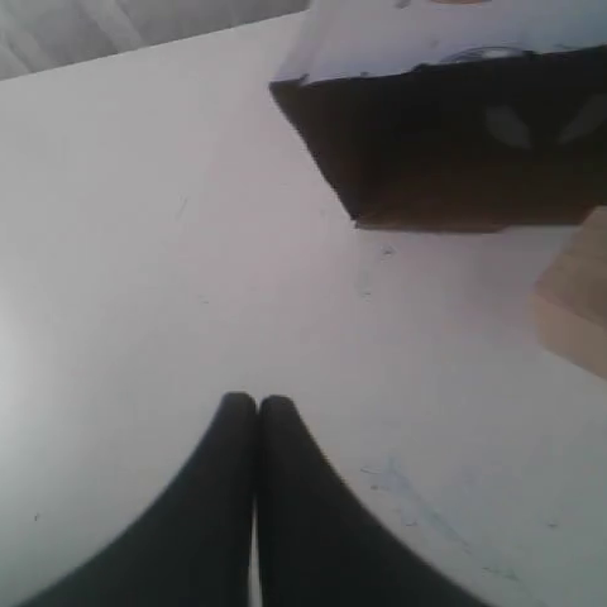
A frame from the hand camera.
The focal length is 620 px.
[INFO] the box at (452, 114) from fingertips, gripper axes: right 15.3 centimetres, then up 2.2 centimetres, then forward 38.8 centimetres
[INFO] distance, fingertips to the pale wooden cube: 23.3 centimetres
